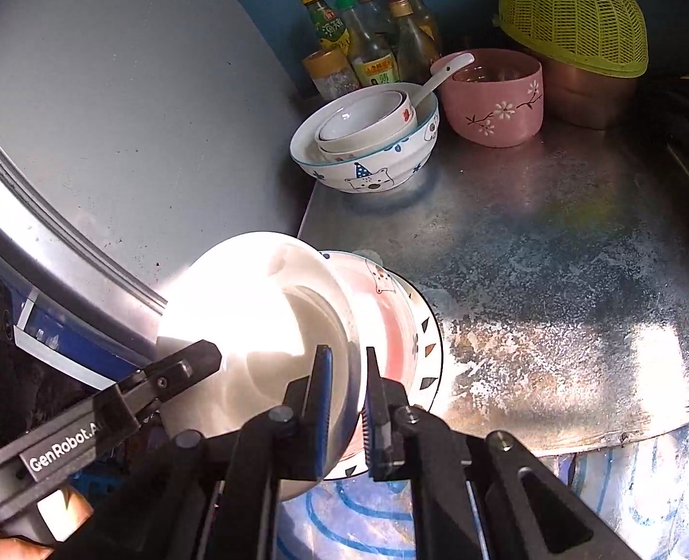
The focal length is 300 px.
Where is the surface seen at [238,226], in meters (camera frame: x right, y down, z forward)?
(-0.133, -0.067, 0.354)

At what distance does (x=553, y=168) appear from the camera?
0.273 meters

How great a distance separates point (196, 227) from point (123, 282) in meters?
0.106

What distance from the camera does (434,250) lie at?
0.285 metres

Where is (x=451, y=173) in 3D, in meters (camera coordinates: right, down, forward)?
(0.131, -0.131, 0.333)

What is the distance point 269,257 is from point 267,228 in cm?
29.2

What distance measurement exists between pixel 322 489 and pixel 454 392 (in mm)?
136

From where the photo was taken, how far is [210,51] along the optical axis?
29.5 centimetres

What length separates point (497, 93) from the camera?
0.799 ft

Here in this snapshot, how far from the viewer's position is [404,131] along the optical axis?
0.282 meters

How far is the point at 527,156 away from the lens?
298 mm

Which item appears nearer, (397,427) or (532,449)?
(397,427)

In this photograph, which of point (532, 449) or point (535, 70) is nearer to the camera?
point (532, 449)

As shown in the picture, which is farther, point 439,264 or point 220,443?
point 439,264

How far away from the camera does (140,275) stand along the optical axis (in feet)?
0.760

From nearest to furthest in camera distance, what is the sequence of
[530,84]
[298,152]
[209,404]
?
[209,404] → [530,84] → [298,152]

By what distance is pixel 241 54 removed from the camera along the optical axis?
1.153ft

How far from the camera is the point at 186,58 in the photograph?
26.3cm

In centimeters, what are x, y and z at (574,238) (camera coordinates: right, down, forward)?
(22.0, -4.1, 22.3)

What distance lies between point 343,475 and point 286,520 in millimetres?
96

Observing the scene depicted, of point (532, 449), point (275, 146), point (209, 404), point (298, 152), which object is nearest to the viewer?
point (209, 404)

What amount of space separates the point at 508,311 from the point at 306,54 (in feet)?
1.734

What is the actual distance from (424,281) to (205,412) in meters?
0.214
